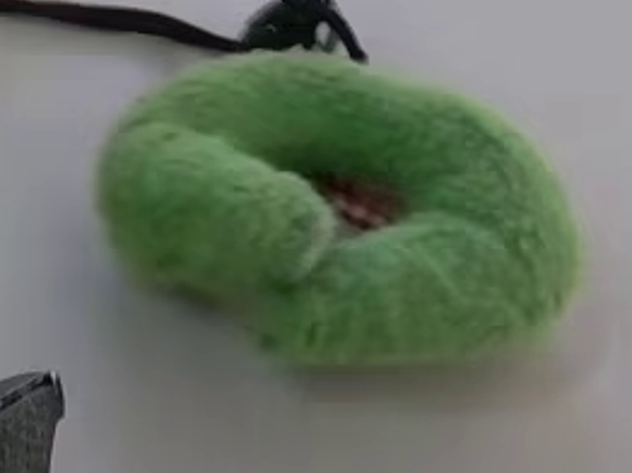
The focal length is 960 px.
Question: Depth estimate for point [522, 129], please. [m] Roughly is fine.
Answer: The distance between the lens and point [522, 129] is 0.18 metres.

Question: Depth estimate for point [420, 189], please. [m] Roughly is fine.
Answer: The distance between the lens and point [420, 189] is 0.15 metres.

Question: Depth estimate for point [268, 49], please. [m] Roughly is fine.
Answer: The distance between the lens and point [268, 49] is 0.19 metres.

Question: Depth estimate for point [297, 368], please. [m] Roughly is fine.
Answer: The distance between the lens and point [297, 368] is 0.15 metres.

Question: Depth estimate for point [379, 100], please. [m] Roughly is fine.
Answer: The distance between the lens and point [379, 100] is 0.16 metres.

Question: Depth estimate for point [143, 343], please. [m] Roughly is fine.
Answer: The distance between the lens and point [143, 343] is 0.15 metres.

